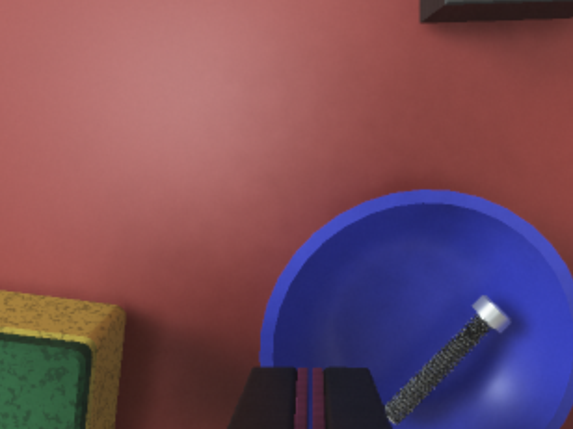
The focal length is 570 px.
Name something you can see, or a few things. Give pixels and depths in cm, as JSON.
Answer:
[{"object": "bowl", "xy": [413, 303], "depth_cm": 14.8}, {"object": "bolt", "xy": [447, 359], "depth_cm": 14.0}]

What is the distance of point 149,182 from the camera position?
0.148 m

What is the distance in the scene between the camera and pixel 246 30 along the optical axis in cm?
14.0

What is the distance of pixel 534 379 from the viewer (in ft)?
0.458

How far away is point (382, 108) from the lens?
0.143 m

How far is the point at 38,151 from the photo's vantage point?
14.7 cm
